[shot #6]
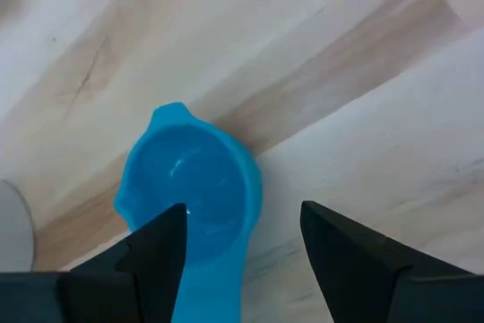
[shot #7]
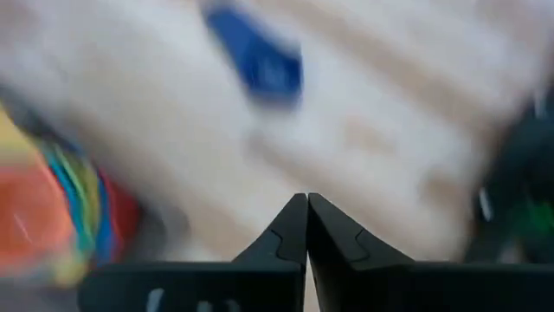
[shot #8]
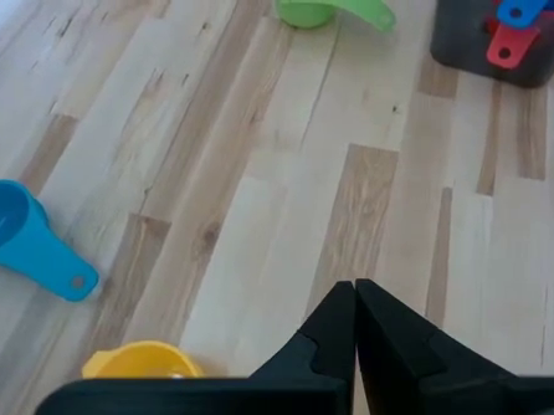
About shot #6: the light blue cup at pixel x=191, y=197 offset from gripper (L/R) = left: 2.4 cm
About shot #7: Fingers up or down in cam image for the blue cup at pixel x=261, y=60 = up
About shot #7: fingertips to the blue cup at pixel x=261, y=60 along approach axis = 18.3 cm
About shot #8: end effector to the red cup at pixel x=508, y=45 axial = 29.8 cm
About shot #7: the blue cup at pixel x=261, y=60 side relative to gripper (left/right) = left
